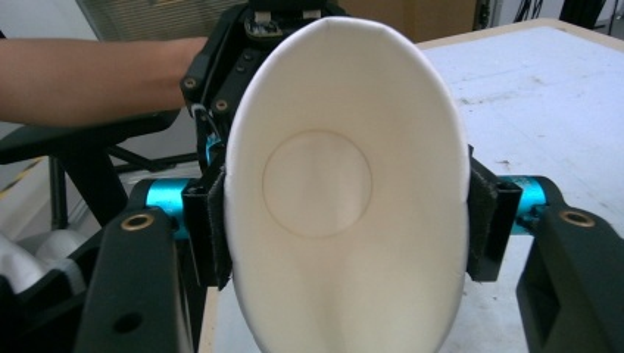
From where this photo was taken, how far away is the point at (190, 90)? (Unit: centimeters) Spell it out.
Fourteen centimetres
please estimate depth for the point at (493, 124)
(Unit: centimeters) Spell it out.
Thirty-four centimetres
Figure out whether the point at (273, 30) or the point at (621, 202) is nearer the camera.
The point at (273, 30)
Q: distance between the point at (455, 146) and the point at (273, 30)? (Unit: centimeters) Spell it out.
Twelve centimetres
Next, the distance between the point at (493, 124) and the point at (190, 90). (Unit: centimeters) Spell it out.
Thirty-one centimetres
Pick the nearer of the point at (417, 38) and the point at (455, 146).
The point at (455, 146)
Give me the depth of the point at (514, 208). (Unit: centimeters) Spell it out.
Eight centimetres
